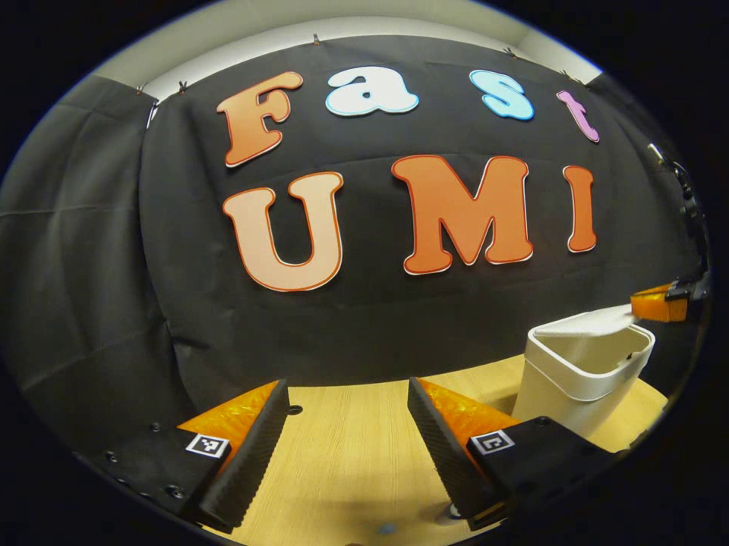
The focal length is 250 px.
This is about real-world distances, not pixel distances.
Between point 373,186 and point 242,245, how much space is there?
0.356 meters

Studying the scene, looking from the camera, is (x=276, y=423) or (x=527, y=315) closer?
(x=276, y=423)

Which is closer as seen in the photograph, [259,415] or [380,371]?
[259,415]

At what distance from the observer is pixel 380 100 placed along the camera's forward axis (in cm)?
47.0

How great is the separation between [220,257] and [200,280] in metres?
0.091

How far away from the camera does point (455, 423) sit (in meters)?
0.083

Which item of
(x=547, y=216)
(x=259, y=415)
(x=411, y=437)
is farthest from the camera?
(x=547, y=216)

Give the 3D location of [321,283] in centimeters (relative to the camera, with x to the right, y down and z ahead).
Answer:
(-9.8, 2.6, 54.7)

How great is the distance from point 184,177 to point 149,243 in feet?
0.791

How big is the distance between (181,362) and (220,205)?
52.5 cm

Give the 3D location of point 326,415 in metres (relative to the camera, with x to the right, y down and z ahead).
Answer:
(-0.085, 0.391, 0.486)

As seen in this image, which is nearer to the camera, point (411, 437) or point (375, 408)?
point (411, 437)

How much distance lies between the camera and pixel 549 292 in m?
0.553

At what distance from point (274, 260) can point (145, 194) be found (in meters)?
0.510

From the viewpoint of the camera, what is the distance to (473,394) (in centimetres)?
45.8

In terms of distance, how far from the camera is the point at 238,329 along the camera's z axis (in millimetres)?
578

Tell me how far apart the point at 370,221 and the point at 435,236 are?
147 mm

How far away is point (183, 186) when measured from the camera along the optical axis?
0.496 m

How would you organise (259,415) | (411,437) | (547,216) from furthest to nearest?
1. (547,216)
2. (411,437)
3. (259,415)

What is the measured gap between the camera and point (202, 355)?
0.539 meters

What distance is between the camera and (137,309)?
0.416 m

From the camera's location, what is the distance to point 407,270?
53.2 centimetres

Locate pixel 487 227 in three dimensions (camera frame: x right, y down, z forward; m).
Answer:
(0.293, -0.121, 0.514)
